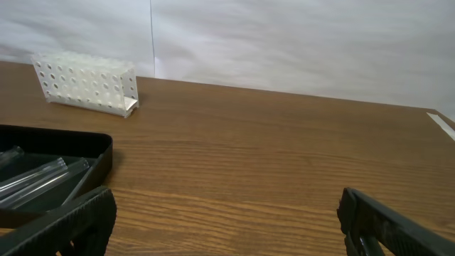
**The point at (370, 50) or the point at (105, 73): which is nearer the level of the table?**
the point at (105, 73)

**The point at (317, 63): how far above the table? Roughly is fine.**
9 centimeters

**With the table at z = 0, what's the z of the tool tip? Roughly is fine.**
17 centimeters

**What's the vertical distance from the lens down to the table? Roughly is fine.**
25 centimeters

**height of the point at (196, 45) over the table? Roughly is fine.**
10 centimeters

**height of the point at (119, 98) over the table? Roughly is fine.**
3 centimeters

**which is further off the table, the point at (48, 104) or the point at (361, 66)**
the point at (361, 66)

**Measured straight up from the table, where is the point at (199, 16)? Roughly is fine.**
17 centimeters

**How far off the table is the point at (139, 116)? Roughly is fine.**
0 centimeters

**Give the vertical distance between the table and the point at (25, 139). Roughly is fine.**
3 centimeters

